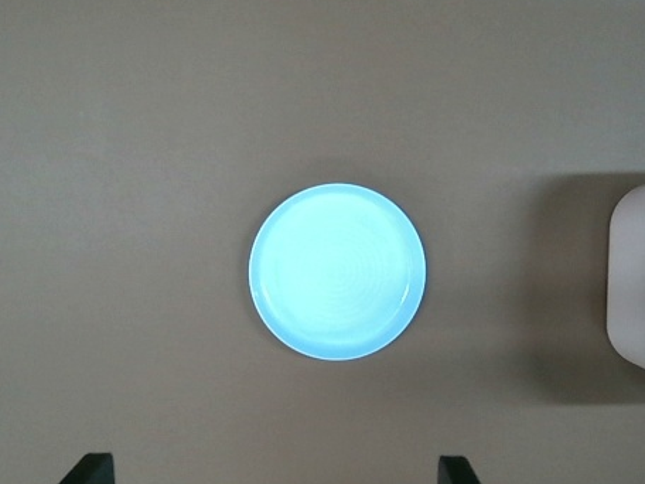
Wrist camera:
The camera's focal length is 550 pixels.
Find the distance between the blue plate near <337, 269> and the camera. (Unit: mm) 589 mm
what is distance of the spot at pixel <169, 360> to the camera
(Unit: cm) 58.3 cm
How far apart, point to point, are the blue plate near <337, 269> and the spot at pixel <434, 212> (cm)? 12.3 cm
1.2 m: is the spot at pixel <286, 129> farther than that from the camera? No
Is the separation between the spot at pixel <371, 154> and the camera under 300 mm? No
